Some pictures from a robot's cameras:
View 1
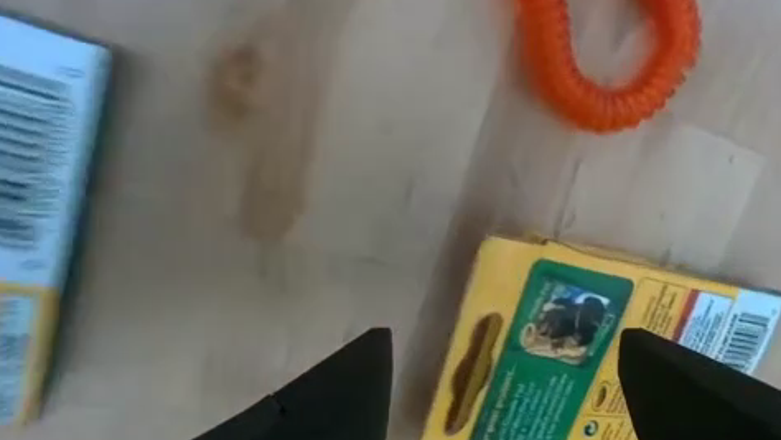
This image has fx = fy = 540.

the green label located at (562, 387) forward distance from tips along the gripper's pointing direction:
27 millimetres
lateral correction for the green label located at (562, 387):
right
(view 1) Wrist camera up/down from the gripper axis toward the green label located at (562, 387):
down
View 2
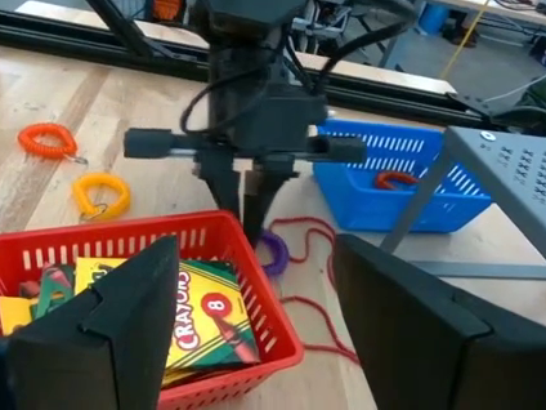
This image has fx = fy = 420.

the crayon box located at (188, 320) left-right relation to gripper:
left
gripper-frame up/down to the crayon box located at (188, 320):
down: 95 millimetres
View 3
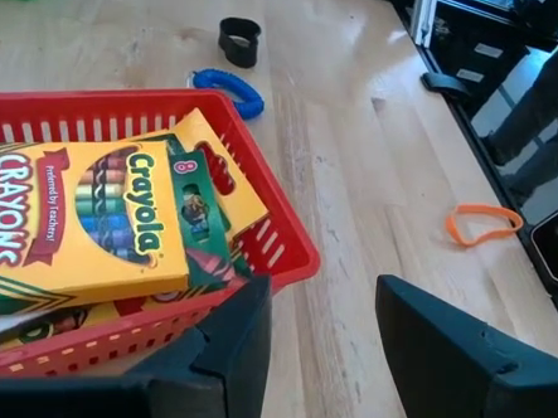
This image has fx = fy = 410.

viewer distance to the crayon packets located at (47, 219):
143 millimetres
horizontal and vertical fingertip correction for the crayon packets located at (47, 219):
left: 95 millimetres, up: 6 millimetres
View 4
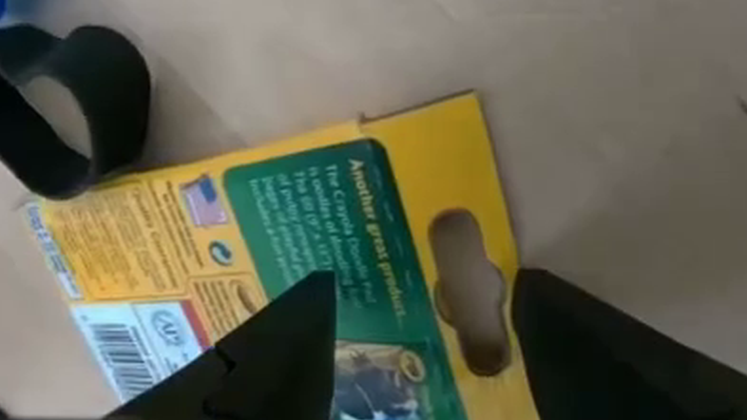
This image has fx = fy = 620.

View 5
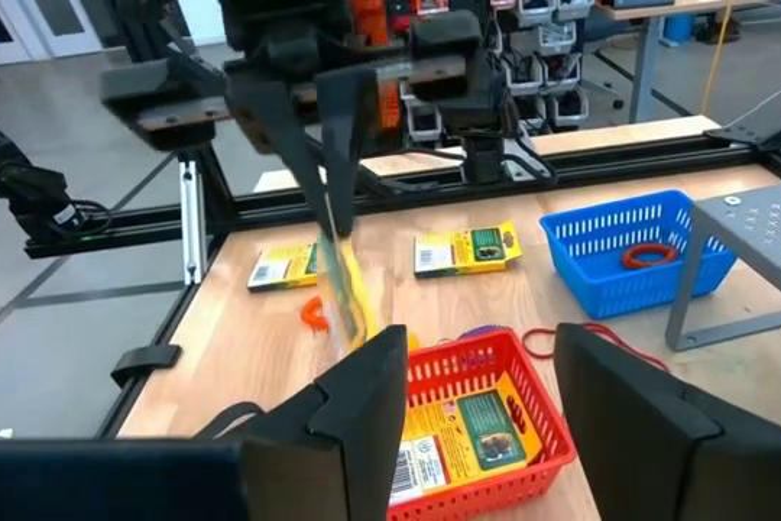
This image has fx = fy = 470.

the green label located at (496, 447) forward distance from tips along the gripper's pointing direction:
162 millimetres
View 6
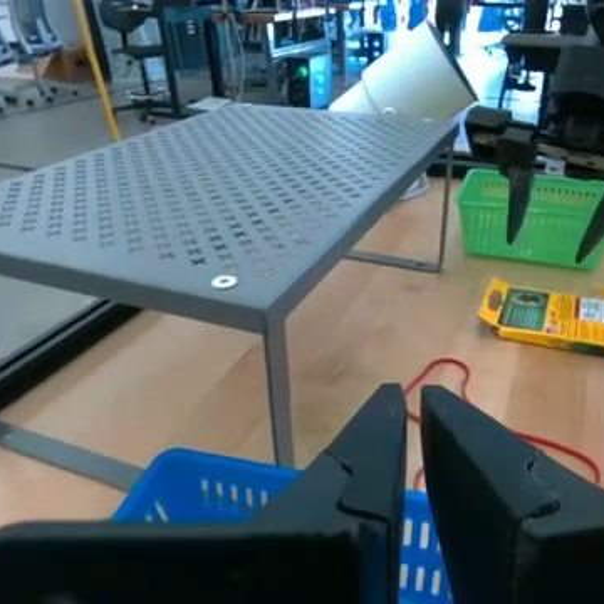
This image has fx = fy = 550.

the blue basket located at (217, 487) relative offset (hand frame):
left: 74 millimetres, down: 98 millimetres, forward: 97 millimetres
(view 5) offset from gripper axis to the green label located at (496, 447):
right: 32 millimetres, down: 178 millimetres
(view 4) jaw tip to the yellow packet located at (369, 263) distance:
11 millimetres
